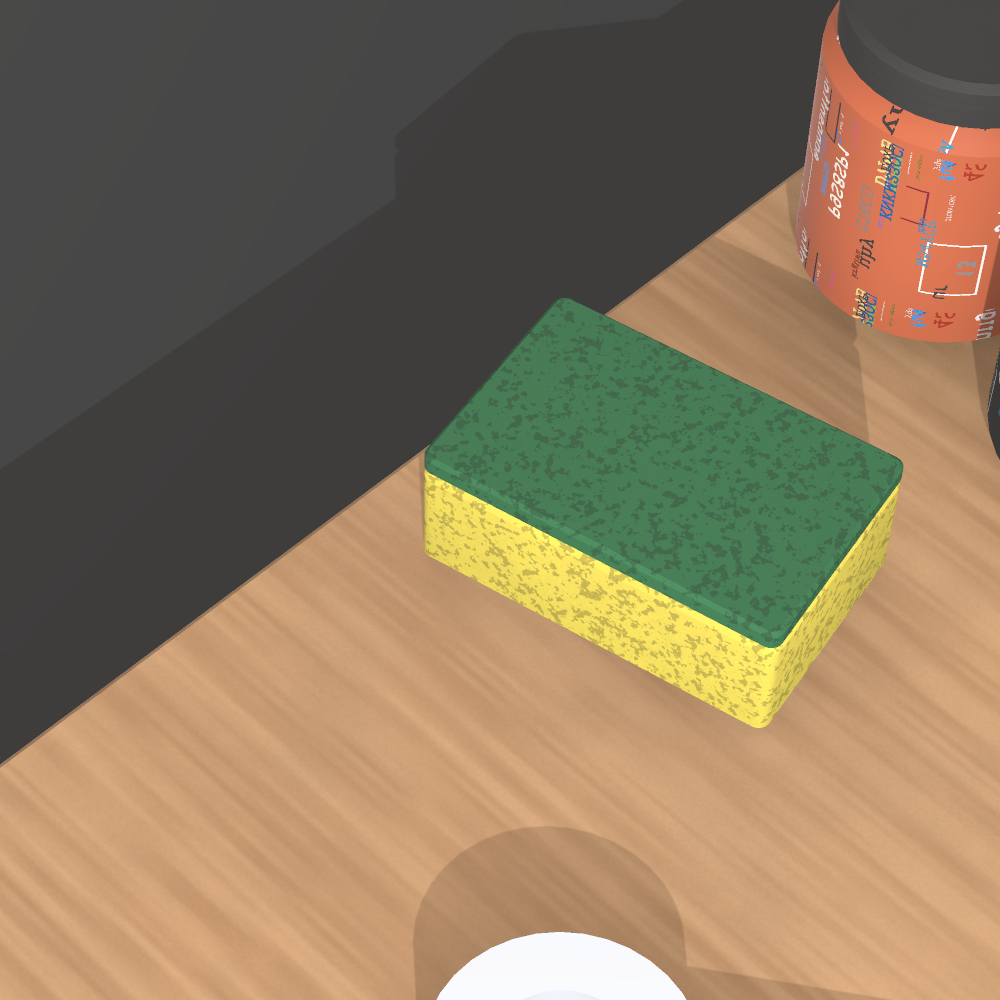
Q: Range to point (35,12)?
A: I'd say 0.75 m.
Q: What's the distance from my viewpoint to the sponge seen at (660,509)?
A: Roughly 0.71 m.
Q: Taking depth into account, what's the distance between the sponge seen at (660,509) and point (802,548)?
A: It comes to 0.03 m.
Q: i need the depth for point (621,565)
A: Roughly 0.70 m from the viewpoint.
